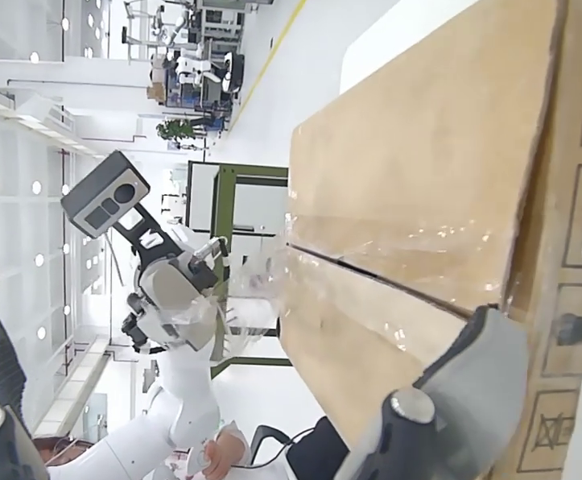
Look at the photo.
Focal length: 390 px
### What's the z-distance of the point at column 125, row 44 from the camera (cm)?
585.8 cm.

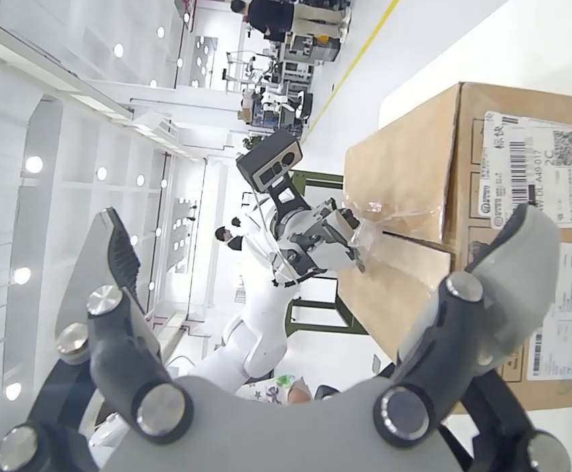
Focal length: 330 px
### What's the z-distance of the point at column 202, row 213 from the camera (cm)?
680.8 cm.

